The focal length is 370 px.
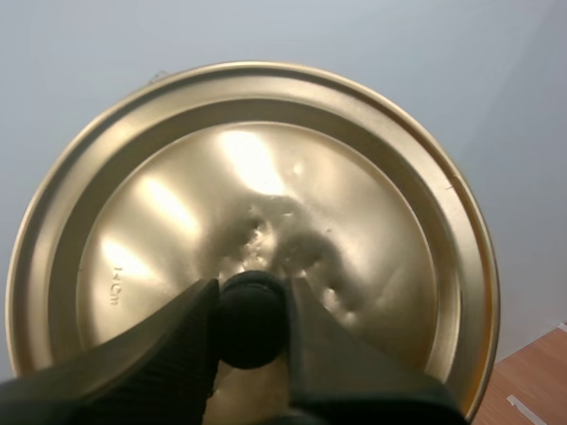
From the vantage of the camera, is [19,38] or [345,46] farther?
[345,46]

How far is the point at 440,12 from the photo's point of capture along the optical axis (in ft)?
1.429

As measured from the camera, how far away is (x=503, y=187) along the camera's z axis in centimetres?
51.5

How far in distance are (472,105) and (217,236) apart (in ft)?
1.475

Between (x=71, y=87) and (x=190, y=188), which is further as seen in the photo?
(x=71, y=87)

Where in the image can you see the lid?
[271, 179]

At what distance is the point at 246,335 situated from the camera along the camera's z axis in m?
0.111

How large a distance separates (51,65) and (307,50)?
10.20 inches

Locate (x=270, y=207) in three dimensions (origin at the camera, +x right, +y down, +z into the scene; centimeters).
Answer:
(-0.5, -0.2, 15.3)

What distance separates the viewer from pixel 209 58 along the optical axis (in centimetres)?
39.0

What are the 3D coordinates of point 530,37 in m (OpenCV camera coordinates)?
(0.325, -0.231, 0.470)

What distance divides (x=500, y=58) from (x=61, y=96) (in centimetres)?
51.8

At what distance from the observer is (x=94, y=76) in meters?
0.371

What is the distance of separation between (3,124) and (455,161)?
1.707 feet

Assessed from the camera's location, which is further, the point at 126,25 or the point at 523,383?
the point at 523,383

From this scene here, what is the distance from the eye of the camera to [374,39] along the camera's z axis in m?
0.426

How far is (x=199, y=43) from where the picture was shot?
0.386 m

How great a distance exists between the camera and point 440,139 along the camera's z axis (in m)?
0.475
